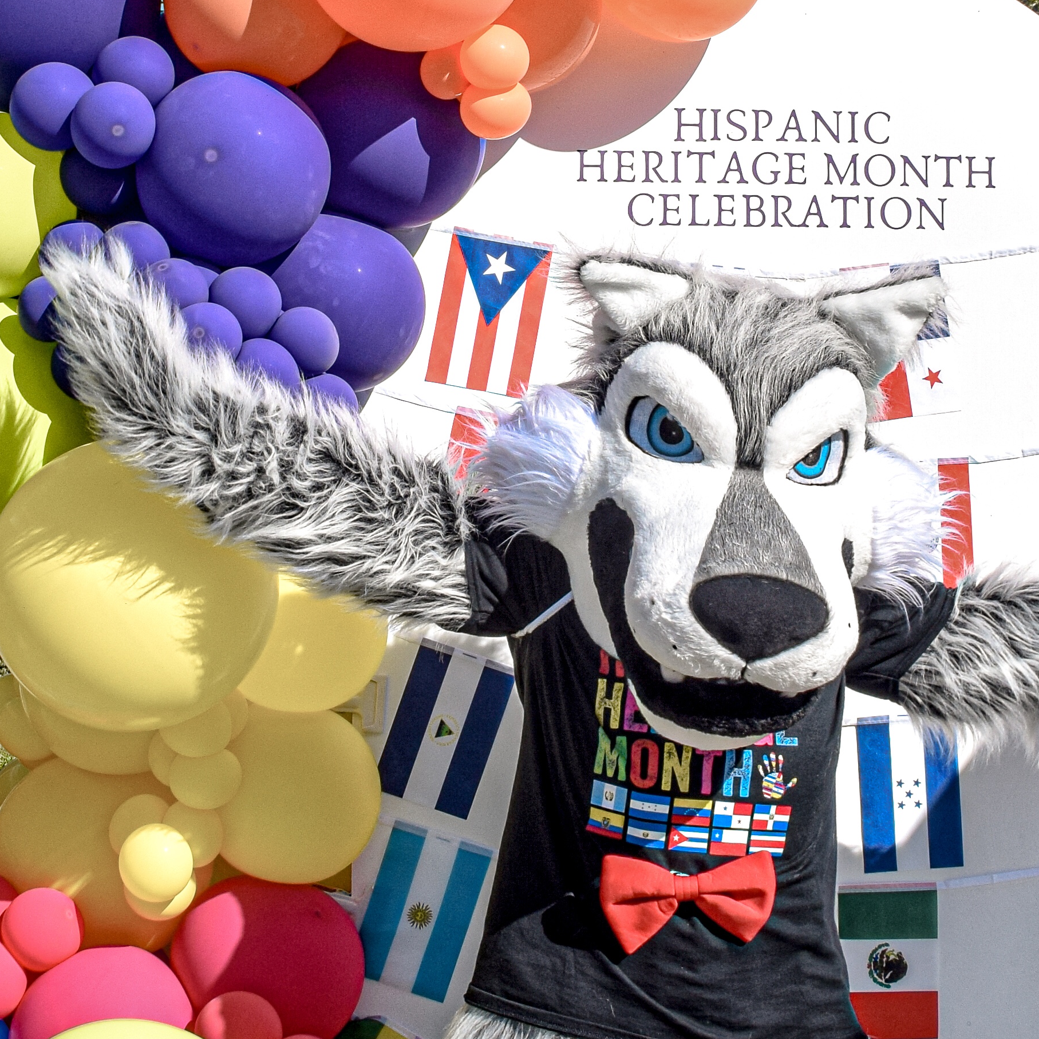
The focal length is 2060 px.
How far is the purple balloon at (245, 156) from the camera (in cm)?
288.5
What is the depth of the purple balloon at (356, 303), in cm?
304.7
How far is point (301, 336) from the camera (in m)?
3.020
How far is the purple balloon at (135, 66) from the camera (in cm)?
292.2
